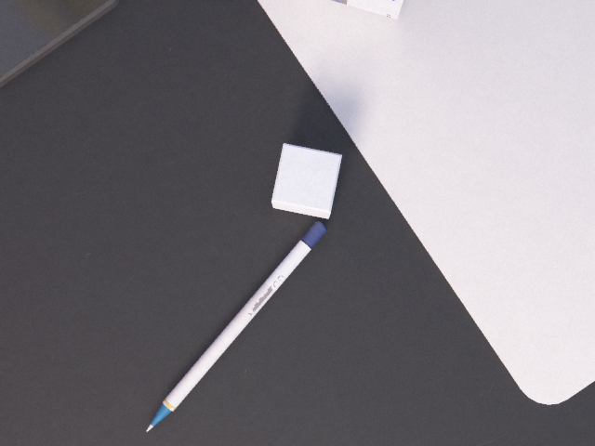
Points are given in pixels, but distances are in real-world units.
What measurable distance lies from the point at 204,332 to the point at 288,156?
0.098 m

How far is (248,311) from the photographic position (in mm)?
397

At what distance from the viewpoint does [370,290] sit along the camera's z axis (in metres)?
0.405

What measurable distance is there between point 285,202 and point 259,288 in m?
0.048

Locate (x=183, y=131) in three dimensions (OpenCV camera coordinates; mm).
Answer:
(-58, -47, 413)

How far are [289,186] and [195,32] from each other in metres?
0.101

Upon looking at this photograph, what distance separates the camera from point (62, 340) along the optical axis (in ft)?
1.321

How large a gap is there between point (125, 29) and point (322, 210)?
142mm

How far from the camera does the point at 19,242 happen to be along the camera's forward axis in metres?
0.408

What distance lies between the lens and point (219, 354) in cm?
39.6

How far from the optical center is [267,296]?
39.8 centimetres

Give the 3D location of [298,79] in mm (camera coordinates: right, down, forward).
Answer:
(1, -74, 415)

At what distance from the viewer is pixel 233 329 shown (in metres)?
0.396

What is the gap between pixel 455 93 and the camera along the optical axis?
0.412m

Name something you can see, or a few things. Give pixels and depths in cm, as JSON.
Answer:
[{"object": "pen", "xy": [239, 321], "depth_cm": 39.6}]
